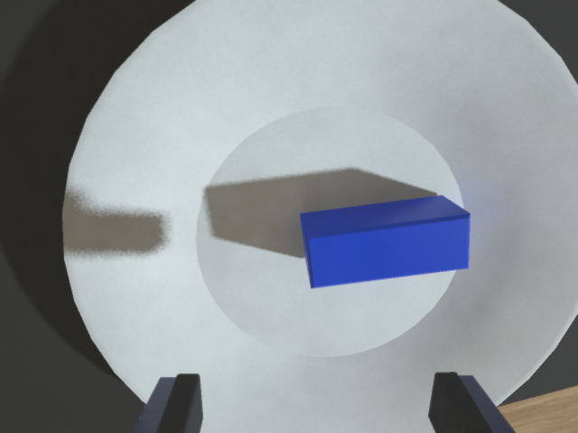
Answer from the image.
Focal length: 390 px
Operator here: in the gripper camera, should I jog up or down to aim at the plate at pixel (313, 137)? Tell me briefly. Go up to aim at the plate.
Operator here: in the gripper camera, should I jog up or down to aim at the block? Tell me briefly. Go up to aim at the block.
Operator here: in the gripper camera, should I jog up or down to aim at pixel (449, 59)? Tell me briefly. Go up to aim at pixel (449, 59).
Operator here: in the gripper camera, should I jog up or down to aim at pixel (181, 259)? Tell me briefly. Go up to aim at pixel (181, 259).
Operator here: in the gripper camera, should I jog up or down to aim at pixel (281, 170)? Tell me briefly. Go up to aim at pixel (281, 170).
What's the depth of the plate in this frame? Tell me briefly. Approximately 14.9 cm.
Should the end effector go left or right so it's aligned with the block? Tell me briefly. Right, as far as I can tell.
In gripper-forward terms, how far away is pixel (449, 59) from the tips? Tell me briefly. That'd be 5.5 cm.
